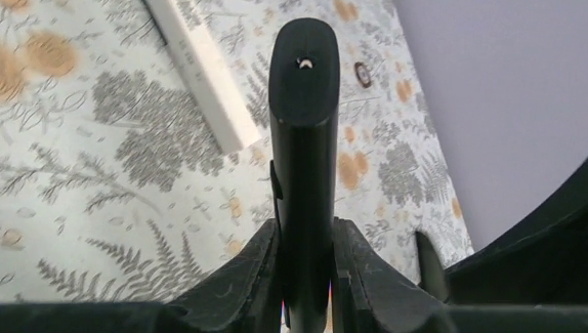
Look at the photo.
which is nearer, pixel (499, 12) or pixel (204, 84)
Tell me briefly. Pixel (204, 84), it seems.
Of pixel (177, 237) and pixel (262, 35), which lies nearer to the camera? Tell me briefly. Pixel (177, 237) is the nearer one.
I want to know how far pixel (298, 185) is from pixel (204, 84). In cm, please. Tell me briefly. Around 27.5 cm.
